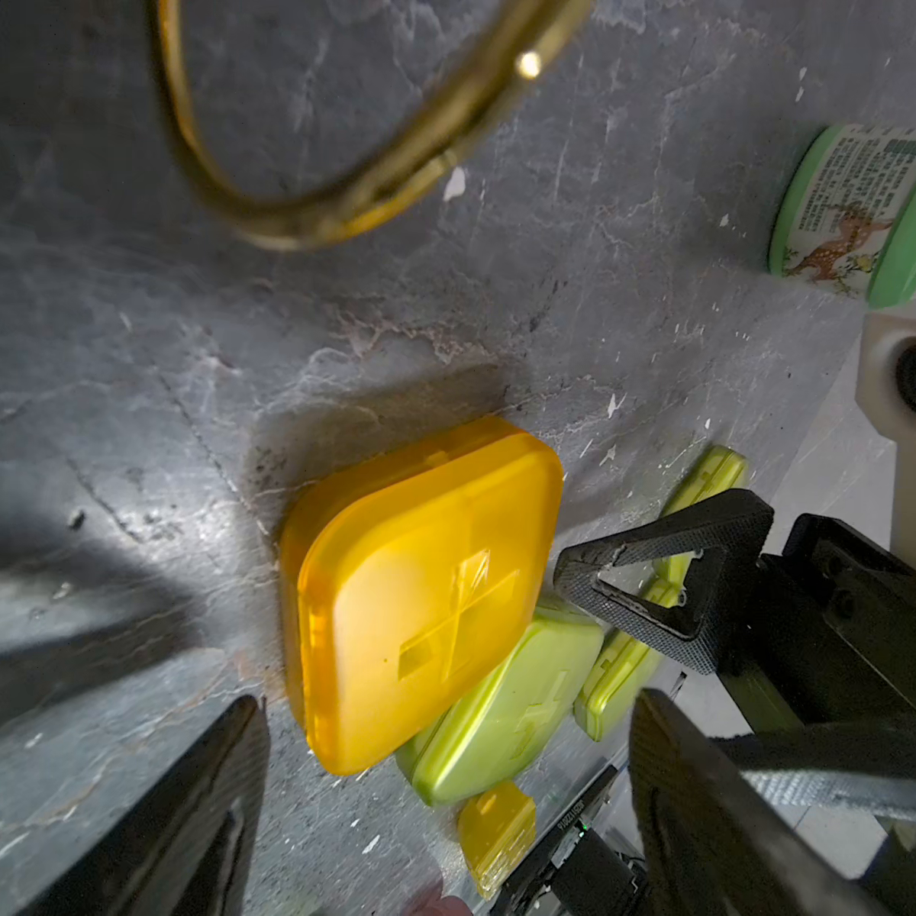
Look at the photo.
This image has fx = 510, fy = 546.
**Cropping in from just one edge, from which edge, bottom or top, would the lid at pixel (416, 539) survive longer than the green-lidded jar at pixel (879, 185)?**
top

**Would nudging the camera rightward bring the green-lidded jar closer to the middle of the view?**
yes

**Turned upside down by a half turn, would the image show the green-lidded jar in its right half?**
no

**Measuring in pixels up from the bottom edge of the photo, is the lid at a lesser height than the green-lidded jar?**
yes

